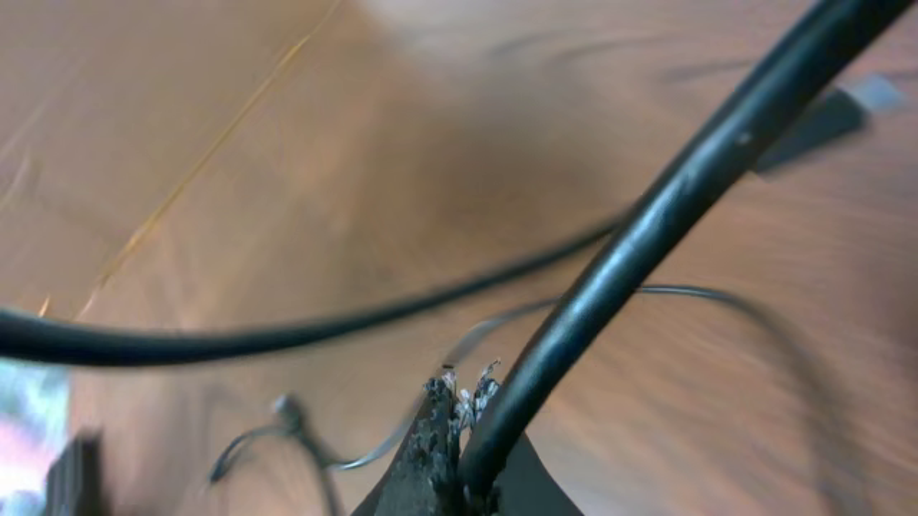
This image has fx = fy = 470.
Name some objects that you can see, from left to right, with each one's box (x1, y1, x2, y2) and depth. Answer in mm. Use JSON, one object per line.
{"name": "black cable", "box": [209, 285, 871, 515], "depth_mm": 196}
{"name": "black cable", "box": [459, 0, 914, 502], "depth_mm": 47}

